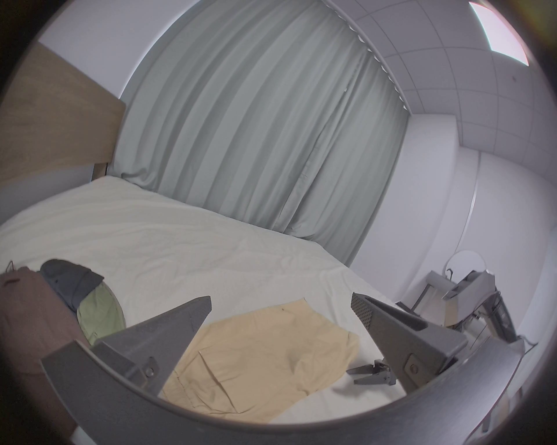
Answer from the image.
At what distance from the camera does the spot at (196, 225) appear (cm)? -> approximately 70.9cm
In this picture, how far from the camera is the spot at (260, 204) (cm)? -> approximately 127.1cm
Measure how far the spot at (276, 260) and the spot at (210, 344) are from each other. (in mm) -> approximately 578mm
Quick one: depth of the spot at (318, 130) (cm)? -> approximately 117.7cm
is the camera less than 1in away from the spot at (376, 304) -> no
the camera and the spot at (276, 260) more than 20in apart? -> yes
